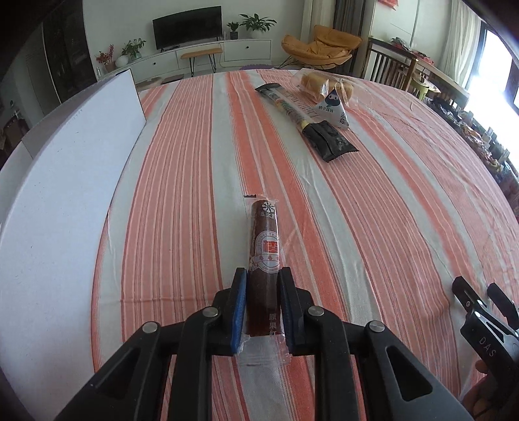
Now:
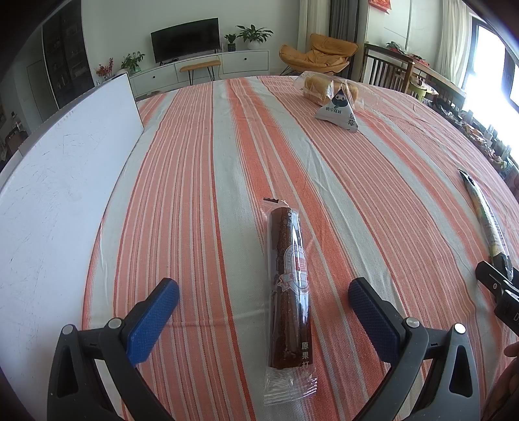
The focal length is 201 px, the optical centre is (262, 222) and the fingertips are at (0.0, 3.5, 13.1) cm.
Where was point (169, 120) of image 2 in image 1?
[170, 114]
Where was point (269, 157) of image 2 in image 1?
[262, 153]
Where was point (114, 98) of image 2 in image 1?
[118, 94]
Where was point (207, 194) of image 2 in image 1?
[204, 187]
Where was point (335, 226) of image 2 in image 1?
[316, 219]
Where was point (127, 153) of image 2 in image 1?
[131, 145]
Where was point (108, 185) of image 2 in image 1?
[114, 174]
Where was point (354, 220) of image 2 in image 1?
[334, 214]
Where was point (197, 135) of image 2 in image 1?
[197, 130]
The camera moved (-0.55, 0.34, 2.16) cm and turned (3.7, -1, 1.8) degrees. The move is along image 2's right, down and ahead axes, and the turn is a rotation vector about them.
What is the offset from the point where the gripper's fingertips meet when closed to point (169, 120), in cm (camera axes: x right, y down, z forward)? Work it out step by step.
Same point in image 1: (170, 114)
Lens distortion: too large to triangulate
Estimated depth ≈ 25.5 cm
Right of the camera ≈ -14.2 cm
Down from the camera ≈ -15.7 cm
Offset = (right, down, depth) - fingertips = (-14.2, -15.7, 25.5) - (0.0, 3.5, 13.1) = (-14.2, -19.2, 12.4) cm
Between the fingers? no
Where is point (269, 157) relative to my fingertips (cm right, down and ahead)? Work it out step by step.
Same point in image 1: (262, 153)
Lens distortion: small
With the camera's turn undone = (262, 153) rotated by (-3.7, 1, -1.8) degrees = (264, 167)
Parallax in y = 167 - 157 = 10 px
Pixels from centre = 167 - 222 = -55 px
Depth = (focal length · move down - pixels from centre · move ahead) / parallax = (201 · 0.34 - (-55) · 2.16) / 10 = (68.34 - (-118.8)) / 10 = 187.14 / 10 = 18.7 cm
Right of the camera ≈ 0.7 cm
Down from the camera ≈ -6.3 cm
Offset = (right, down, depth) - fingertips = (0.7, -6.3, 18.7) - (0.0, 3.5, 13.1) = (0.7, -9.8, 5.6) cm
Between the fingers? no
